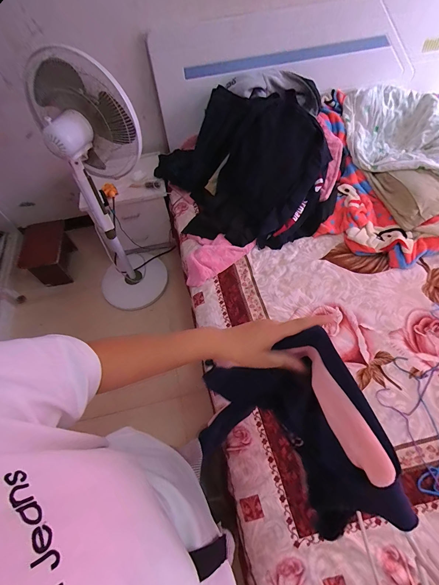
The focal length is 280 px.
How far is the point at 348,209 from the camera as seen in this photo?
130.6cm

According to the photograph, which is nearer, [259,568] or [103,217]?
[259,568]

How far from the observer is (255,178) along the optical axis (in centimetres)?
136.9

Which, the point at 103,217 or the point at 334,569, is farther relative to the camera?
the point at 103,217

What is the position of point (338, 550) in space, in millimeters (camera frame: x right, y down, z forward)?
(323, 701, 772)

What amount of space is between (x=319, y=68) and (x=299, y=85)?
0.137 meters

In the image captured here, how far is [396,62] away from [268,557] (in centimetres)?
226.6

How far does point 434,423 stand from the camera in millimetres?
911

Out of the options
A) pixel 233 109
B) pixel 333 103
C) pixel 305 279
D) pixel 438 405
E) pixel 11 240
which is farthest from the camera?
pixel 11 240

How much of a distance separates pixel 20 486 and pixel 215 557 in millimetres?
339

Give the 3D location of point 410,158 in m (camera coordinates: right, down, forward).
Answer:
(0.910, -0.641, 1.354)

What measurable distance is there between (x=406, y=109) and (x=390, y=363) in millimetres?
1430

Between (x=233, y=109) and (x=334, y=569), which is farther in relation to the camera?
(x=233, y=109)

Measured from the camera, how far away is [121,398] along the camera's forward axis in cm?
145.5

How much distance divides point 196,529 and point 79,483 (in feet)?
0.762

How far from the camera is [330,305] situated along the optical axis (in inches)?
44.82

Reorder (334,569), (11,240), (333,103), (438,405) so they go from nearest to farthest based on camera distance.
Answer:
(334,569)
(438,405)
(333,103)
(11,240)

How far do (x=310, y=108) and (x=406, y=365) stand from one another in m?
1.348

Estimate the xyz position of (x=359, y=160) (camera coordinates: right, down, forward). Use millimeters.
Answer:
(701, -664, 1427)

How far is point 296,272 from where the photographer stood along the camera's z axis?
4.030ft

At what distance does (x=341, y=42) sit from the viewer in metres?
1.462

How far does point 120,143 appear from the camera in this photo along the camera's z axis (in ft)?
3.818

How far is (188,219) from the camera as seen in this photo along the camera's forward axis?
1441mm
